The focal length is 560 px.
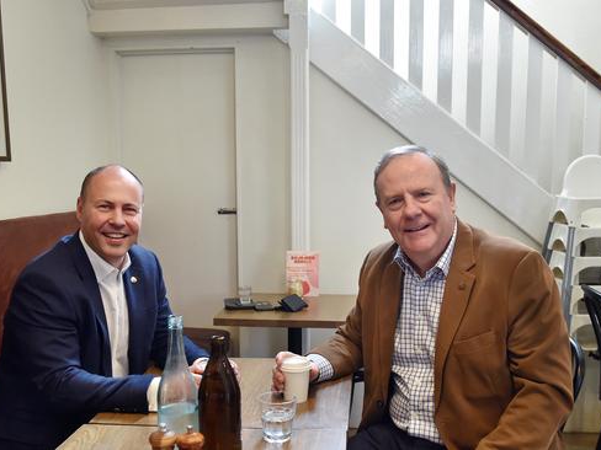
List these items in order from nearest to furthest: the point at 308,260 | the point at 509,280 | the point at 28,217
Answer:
the point at 509,280
the point at 28,217
the point at 308,260

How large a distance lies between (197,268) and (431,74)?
177 cm

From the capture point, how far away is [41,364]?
54.4 inches

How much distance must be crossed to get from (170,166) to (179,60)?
1.99 ft

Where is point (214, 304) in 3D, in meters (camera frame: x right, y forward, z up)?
(-0.51, 3.31, -0.47)

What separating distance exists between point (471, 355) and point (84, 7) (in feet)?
8.81

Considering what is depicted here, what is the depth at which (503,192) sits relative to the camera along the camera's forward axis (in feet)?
9.80

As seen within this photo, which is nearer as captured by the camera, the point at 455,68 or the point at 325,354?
the point at 325,354

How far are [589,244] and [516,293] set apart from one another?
1.76 m

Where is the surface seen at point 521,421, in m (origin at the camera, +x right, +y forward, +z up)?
(0.52, 1.33, -0.46)

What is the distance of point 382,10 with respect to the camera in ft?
9.84

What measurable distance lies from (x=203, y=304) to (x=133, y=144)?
104 cm

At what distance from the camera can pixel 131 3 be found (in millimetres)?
2971

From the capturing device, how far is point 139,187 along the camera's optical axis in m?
1.73

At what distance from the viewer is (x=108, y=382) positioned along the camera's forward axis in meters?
1.35

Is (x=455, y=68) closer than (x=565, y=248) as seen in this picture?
No

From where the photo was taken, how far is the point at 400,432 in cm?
158

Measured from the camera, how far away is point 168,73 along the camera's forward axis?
3.21m

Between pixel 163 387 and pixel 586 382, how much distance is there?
8.75 ft

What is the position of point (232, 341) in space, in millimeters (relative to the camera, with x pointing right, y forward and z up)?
(-406, 3300, -690)

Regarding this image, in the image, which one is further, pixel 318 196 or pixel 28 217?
pixel 318 196

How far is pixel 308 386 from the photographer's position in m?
1.47

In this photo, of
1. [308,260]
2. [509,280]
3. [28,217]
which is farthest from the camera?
[308,260]
